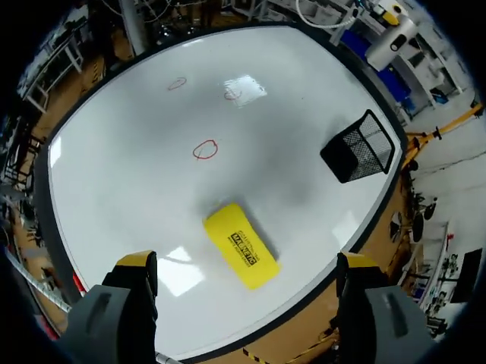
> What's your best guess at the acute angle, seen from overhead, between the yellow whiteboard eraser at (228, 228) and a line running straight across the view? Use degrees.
57
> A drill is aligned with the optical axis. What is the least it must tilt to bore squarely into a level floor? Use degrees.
14
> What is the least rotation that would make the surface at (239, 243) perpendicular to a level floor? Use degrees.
89
